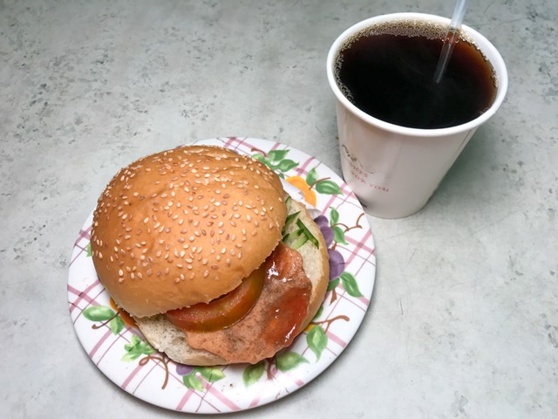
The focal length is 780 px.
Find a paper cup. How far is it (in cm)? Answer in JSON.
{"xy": [402, 149], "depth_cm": 41.7}
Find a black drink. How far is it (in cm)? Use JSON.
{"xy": [410, 77], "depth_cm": 43.0}
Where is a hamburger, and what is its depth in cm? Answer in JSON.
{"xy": [209, 256], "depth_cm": 38.8}
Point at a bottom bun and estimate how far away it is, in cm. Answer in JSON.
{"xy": [205, 358], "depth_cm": 40.3}
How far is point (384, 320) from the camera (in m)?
0.457
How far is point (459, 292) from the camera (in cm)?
46.7
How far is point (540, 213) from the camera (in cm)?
50.0
